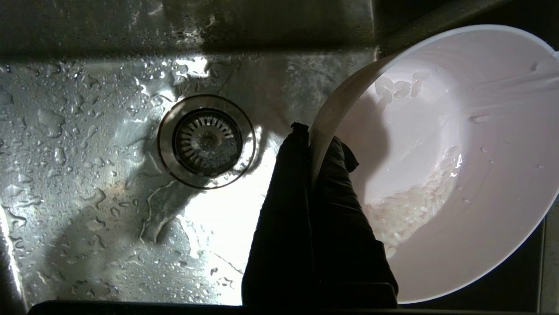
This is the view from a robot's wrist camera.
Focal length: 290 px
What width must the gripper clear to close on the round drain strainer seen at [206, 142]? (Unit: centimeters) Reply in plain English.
Around 11.2 centimetres across.
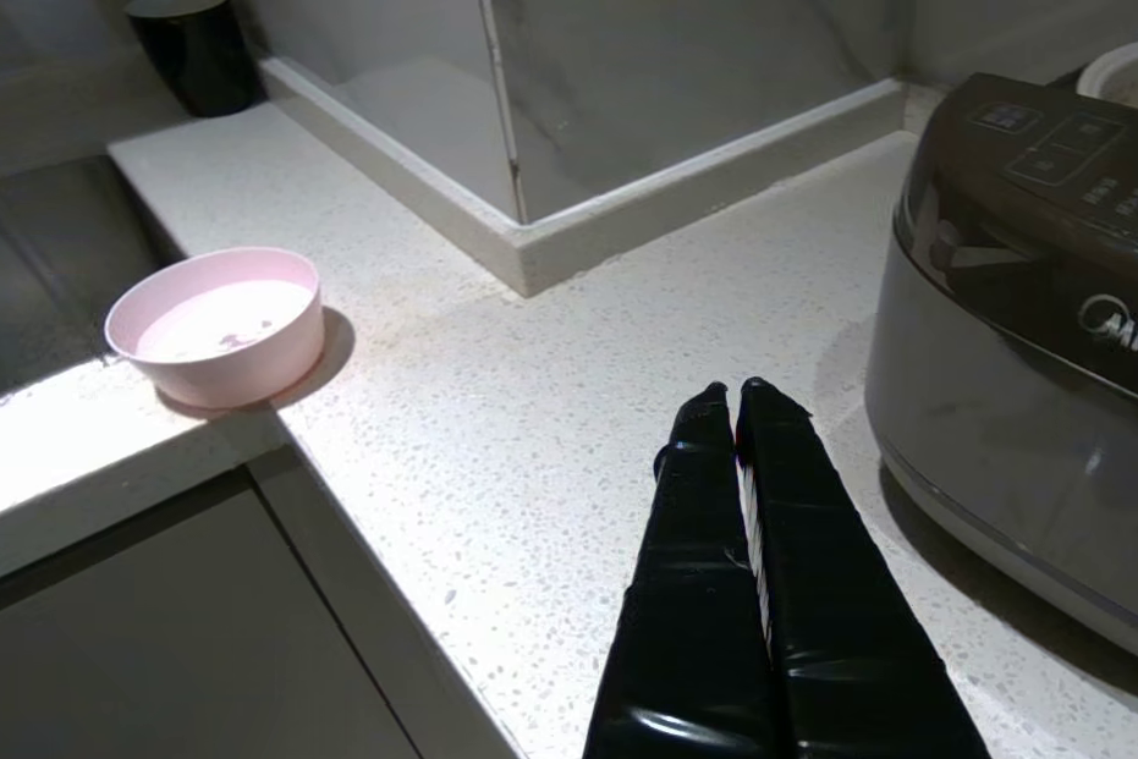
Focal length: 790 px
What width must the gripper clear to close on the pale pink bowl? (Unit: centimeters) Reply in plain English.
Around 11.9 centimetres across.
